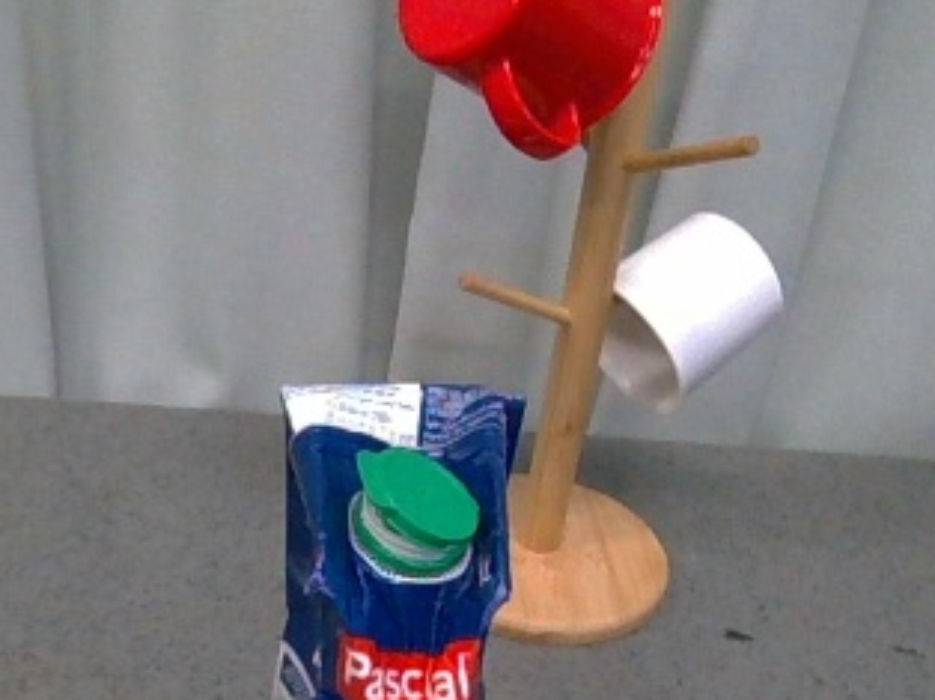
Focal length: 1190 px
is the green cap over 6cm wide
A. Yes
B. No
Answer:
B
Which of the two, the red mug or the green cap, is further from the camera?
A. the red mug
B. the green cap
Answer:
A
